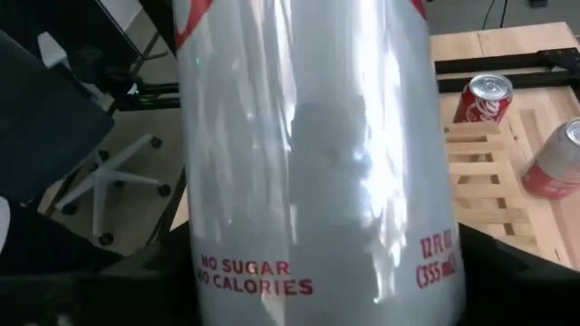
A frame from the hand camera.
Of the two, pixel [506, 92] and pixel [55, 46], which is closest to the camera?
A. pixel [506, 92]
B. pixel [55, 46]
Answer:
A. pixel [506, 92]
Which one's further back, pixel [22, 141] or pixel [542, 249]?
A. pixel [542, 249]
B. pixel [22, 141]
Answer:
B. pixel [22, 141]
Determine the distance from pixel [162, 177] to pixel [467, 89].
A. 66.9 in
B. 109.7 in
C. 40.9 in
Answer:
A. 66.9 in
